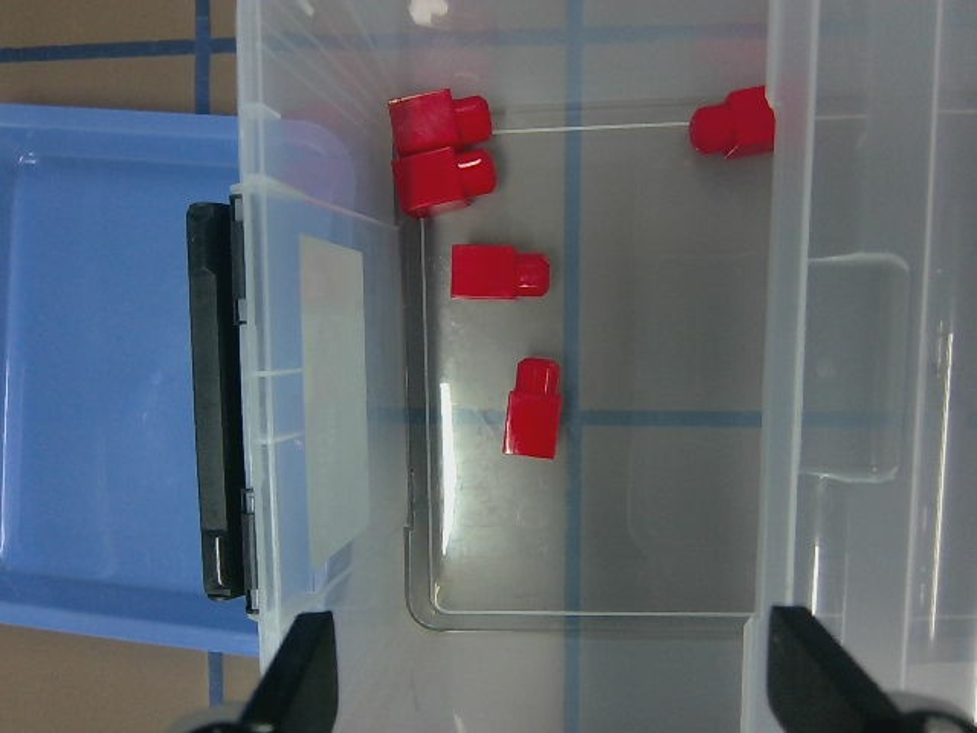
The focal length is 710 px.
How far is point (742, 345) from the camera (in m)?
0.435
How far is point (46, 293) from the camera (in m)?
0.472
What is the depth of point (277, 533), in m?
0.296
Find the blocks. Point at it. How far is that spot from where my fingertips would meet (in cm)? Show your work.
Where the fingertips would meet: pixel (547, 623), depth ≈ 16.0 cm
Blocks: pixel (501, 272), depth ≈ 41.0 cm
Ahead = object depth - fingertip depth = 41.0 - 16.0 = 25.0 cm
Right of the fingertips ≈ -0.7 cm
Down from the fingertips ≈ -11.4 cm
Straight-line distance = √(ahead² + right² + down²) = √(25.0² + (-0.7)² + (-11.4)²) = 27.5 cm
